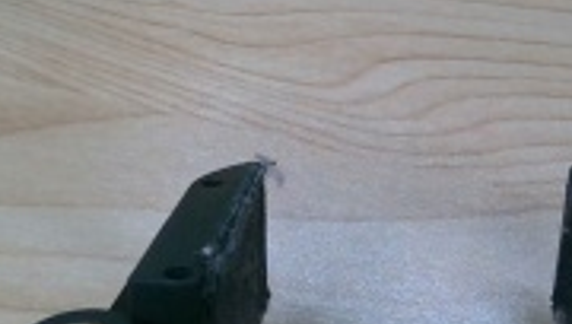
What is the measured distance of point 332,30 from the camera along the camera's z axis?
6.00 inches

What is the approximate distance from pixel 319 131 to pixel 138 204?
0.04m

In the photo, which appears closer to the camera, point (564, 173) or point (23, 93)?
point (564, 173)

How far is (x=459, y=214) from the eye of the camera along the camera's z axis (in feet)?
0.40

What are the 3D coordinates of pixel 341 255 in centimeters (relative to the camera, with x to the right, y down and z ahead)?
(1.0, 1.7, 12.1)

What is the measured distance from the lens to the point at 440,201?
12.4cm

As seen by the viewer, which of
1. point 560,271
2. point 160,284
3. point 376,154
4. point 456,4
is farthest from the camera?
point 456,4

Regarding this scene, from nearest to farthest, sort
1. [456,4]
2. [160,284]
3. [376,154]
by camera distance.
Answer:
[160,284], [376,154], [456,4]

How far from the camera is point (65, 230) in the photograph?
0.13m

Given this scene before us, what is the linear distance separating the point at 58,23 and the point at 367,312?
99 mm

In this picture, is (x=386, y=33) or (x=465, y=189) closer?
(x=465, y=189)

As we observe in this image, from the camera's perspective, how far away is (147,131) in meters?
0.14

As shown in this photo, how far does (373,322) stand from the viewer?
0.11 meters

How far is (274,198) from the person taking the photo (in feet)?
0.42

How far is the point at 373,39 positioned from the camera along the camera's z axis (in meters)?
0.15

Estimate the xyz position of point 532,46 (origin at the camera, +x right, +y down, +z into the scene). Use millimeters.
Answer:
(52, -25, 143)

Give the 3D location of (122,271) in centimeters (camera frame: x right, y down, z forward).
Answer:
(-2.8, 2.0, 12.5)

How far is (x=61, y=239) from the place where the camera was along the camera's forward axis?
130 mm

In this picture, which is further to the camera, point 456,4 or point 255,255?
point 456,4

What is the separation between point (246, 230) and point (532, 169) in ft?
0.21

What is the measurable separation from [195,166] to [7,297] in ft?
0.13

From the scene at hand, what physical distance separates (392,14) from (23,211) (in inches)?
3.38
